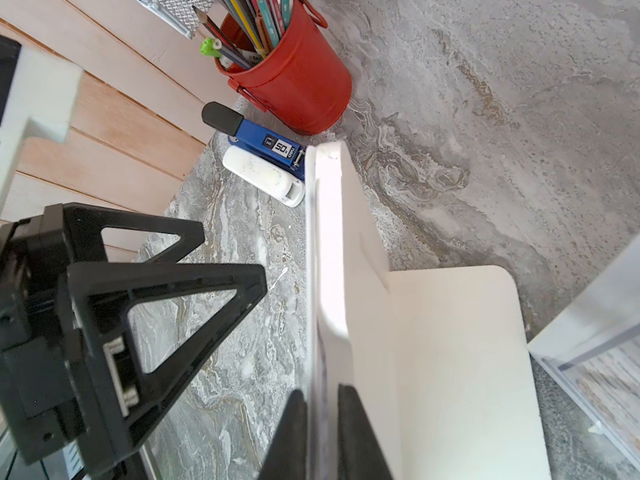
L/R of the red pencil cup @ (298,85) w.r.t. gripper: left
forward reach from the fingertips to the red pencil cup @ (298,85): 0.287 m
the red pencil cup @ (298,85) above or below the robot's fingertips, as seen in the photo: above
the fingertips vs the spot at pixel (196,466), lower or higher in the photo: higher
